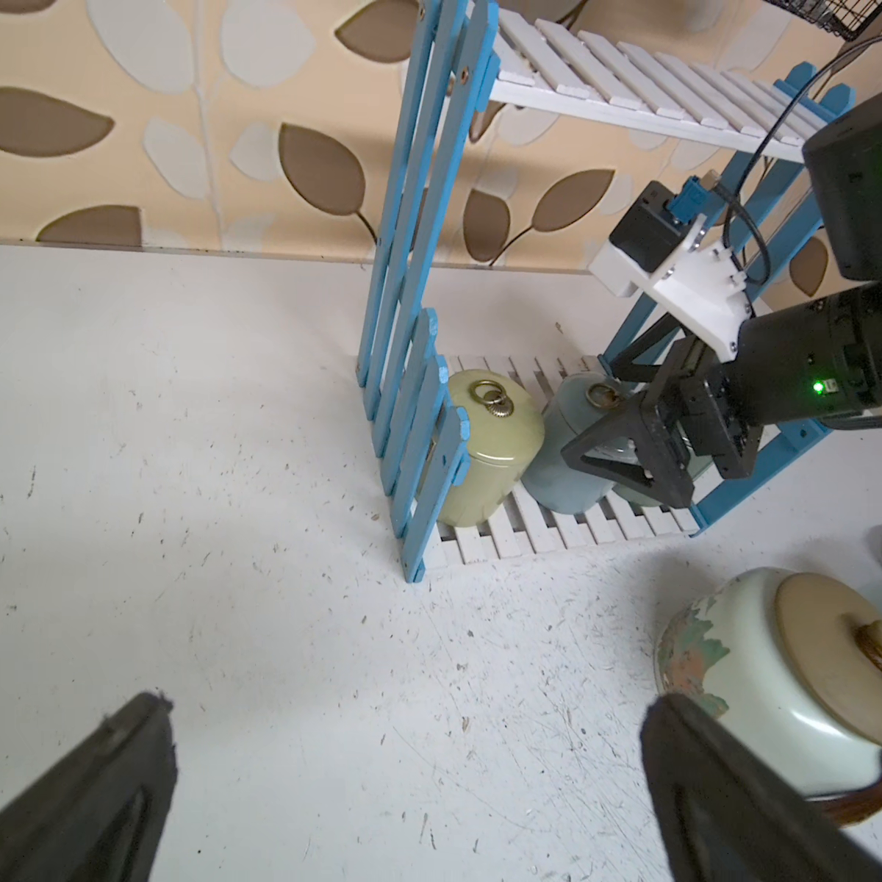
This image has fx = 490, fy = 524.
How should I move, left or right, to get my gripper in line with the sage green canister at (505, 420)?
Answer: right
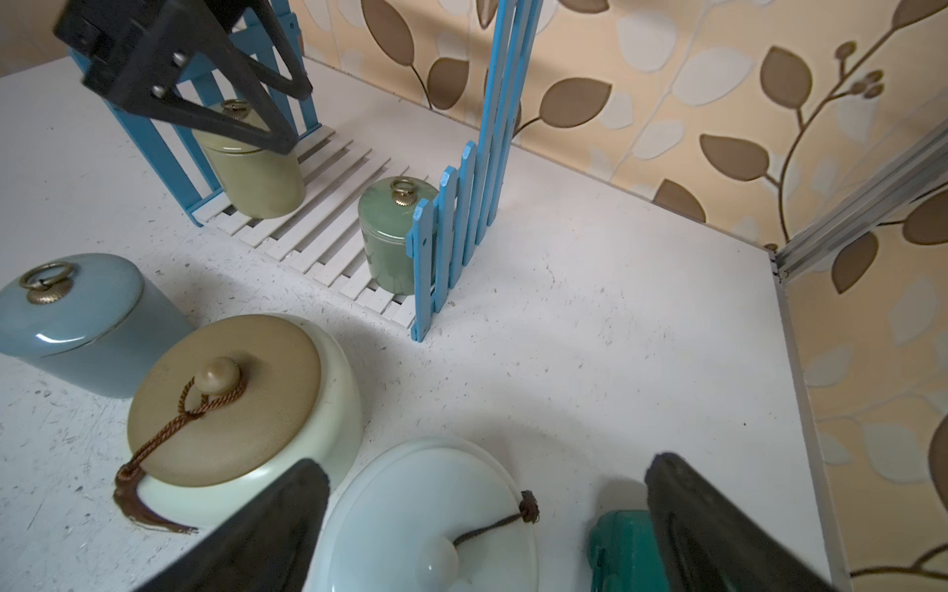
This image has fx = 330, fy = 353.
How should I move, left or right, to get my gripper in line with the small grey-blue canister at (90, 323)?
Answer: left
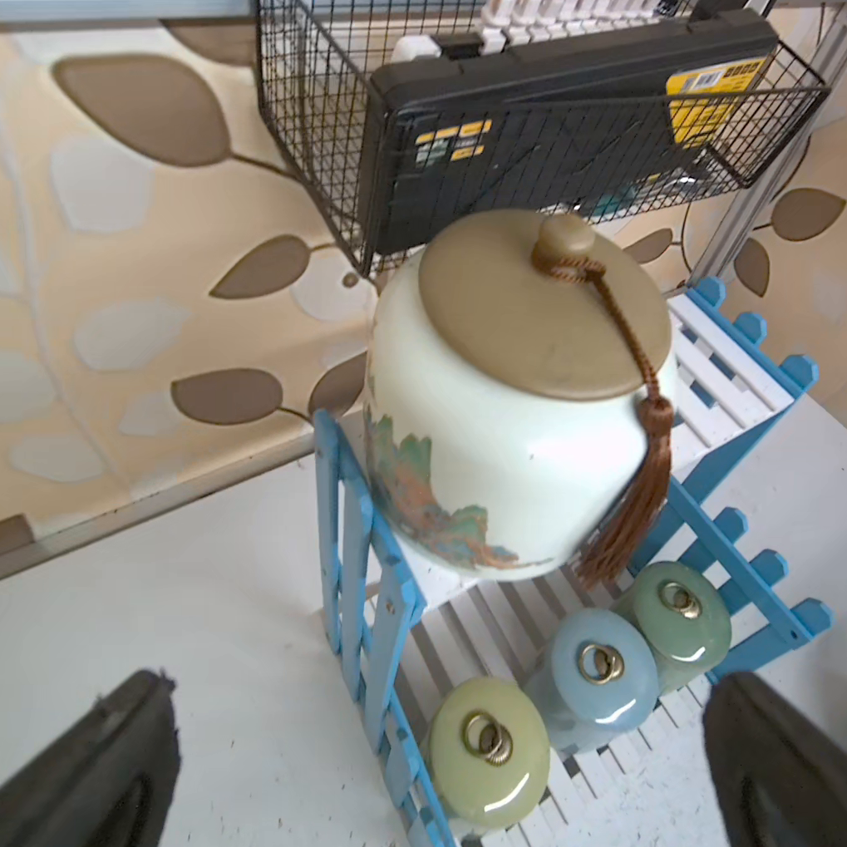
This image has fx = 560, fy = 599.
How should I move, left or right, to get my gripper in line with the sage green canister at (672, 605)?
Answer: right
